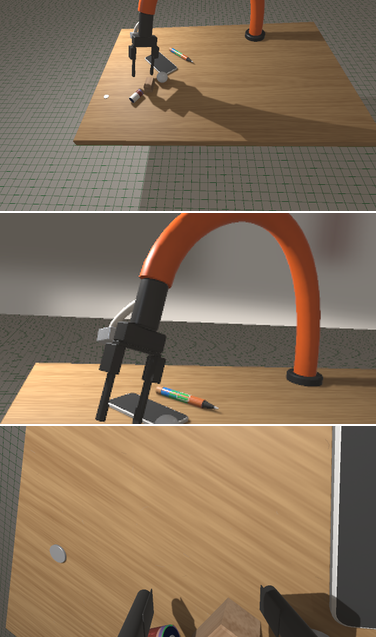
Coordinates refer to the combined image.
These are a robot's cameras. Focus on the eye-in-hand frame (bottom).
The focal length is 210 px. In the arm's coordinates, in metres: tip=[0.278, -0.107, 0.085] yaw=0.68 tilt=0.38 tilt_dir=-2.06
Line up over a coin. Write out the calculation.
Coin: pixel (57, 553)
Where the gripper would land: (216, 573)
Gap right in the image ≈ -0.156 m
Gap up in the image ≈ -0.002 m
Image right, in the arm's axes = (cos(yaw), sin(yaw)) = (cos(0.68), sin(0.68)) = (0.778, 0.629)
Image up, in the arm's axes = (-sin(yaw), cos(yaw)) = (-0.629, 0.778)
Move = gap right * image right + gap up * image up = -0.156 * (0.778, 0.629) + (-0.002) * (-0.629, 0.778) = (-0.120, -0.100) m
Goal = tip + move = (0.278, -0.107) + (-0.120, -0.100) = (0.158, -0.207) m
Distance to move = sqrt((-0.120)^2 + (-0.100)^2) = 0.156 m
Lined up already (within 0.02 m)? 0.156 >= 0.02, so no
